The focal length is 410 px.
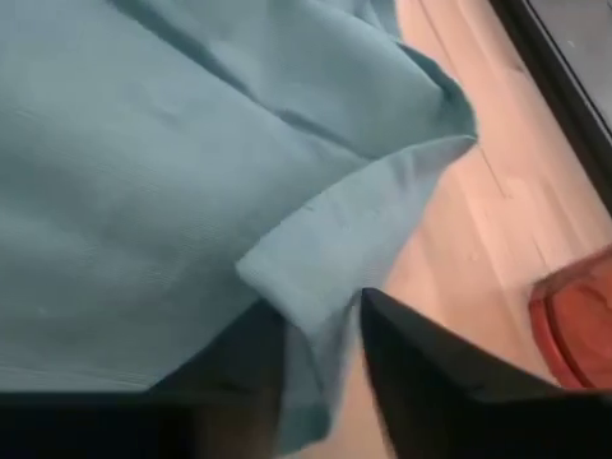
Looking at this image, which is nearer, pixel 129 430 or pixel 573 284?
pixel 129 430

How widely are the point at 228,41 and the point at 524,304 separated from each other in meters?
0.18

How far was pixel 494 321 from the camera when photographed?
0.18 metres

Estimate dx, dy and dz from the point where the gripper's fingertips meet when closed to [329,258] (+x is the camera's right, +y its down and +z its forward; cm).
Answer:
(0.2, -1.1, 1.0)

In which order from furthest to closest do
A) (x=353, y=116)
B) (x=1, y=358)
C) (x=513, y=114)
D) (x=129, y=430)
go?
1. (x=513, y=114)
2. (x=353, y=116)
3. (x=1, y=358)
4. (x=129, y=430)

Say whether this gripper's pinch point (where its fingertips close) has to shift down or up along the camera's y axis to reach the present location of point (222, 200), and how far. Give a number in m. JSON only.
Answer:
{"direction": "up", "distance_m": 0.028}

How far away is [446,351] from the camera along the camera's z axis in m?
0.07

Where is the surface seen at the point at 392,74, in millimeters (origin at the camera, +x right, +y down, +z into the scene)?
(38, -69, 186)

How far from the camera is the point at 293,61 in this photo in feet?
0.57

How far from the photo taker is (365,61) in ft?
0.59

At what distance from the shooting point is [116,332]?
101mm

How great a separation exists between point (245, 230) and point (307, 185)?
35 mm

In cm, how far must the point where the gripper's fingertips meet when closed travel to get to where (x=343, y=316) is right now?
0.8

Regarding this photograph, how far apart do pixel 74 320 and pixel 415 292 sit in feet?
0.41

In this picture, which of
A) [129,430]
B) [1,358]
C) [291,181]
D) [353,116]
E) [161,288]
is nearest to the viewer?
[129,430]

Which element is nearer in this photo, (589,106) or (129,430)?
(129,430)

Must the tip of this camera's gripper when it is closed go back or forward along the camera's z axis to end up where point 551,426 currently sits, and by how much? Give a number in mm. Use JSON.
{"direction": "back", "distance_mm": 67}

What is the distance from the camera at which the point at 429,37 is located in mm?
280

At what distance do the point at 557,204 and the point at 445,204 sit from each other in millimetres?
101

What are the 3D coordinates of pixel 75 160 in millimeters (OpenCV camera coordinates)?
(-63, -19, 109)

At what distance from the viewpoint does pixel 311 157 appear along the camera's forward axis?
159 mm

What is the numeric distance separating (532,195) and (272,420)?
0.754 ft

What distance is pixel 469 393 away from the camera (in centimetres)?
5.7

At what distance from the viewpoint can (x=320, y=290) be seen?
10.9cm

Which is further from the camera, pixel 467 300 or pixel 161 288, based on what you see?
pixel 467 300

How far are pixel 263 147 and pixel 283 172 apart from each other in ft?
0.04

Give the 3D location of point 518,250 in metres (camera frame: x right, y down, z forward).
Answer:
(0.108, 0.011, 0.216)
